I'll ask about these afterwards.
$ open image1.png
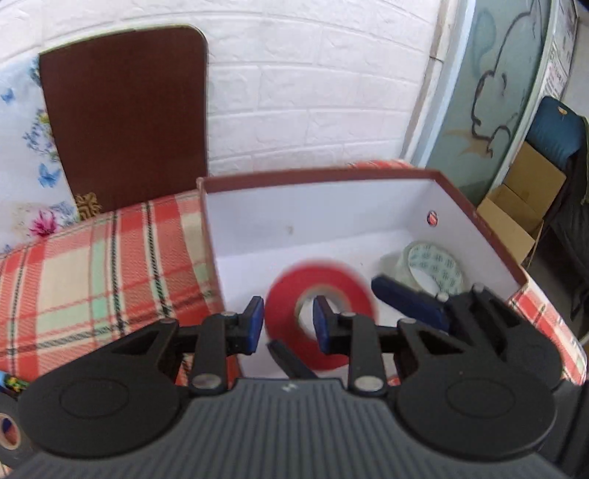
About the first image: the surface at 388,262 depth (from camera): 33 centimetres
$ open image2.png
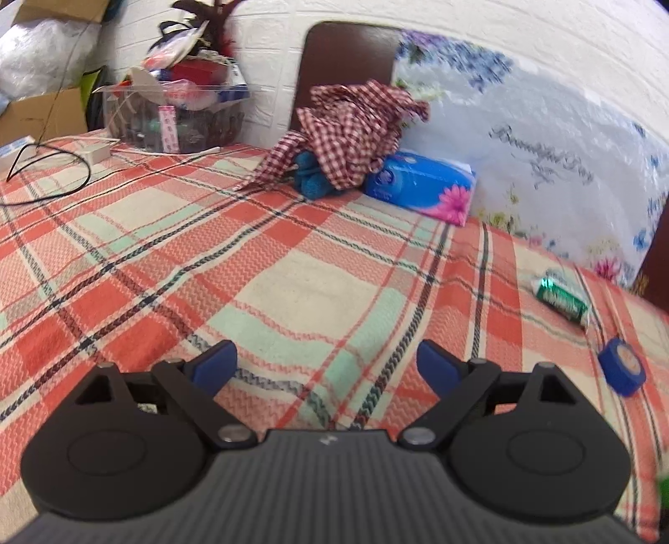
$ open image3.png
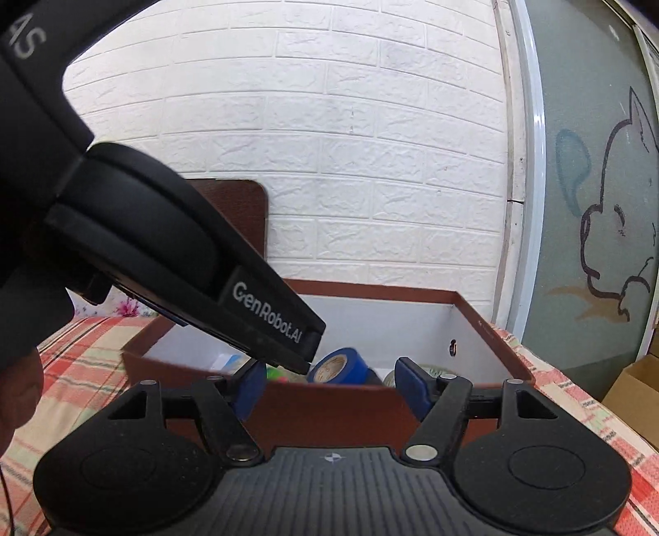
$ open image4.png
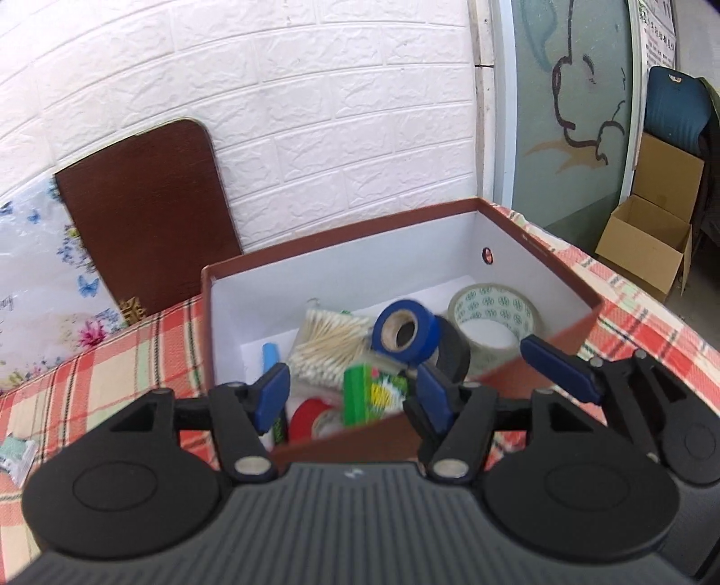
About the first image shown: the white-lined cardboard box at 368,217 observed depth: 32 centimetres
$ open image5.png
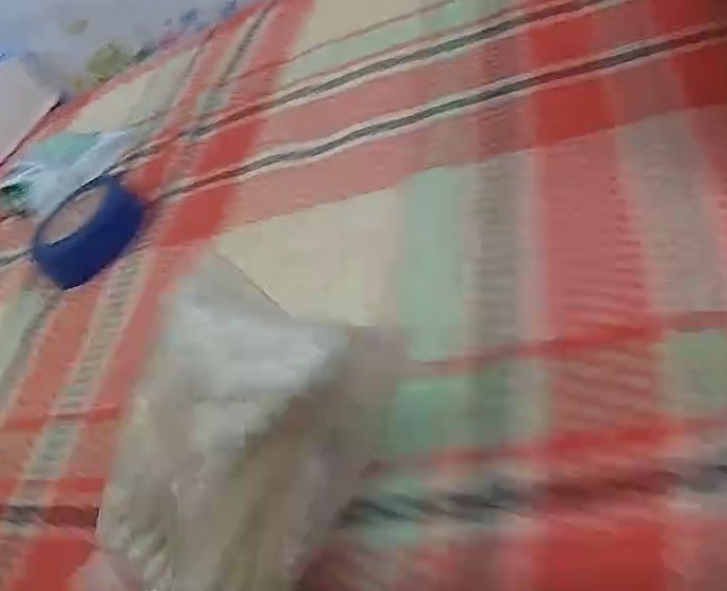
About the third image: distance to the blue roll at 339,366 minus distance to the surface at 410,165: -24 centimetres
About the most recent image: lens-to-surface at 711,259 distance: 17 centimetres
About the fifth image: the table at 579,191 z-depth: 21 centimetres
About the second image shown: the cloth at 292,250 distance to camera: 24 centimetres
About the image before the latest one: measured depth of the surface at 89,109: 27 centimetres
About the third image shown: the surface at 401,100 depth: 48 centimetres
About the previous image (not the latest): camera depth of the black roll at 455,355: 25 centimetres
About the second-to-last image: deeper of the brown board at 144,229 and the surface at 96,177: the brown board at 144,229
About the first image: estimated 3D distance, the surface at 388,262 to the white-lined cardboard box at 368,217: 6 centimetres
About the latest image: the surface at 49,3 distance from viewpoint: 53 centimetres
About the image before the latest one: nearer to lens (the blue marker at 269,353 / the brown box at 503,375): the brown box
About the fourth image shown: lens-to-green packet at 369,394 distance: 22 centimetres
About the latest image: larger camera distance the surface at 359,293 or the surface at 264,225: the surface at 264,225
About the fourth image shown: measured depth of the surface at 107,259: 35 centimetres
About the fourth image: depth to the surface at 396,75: 44 centimetres
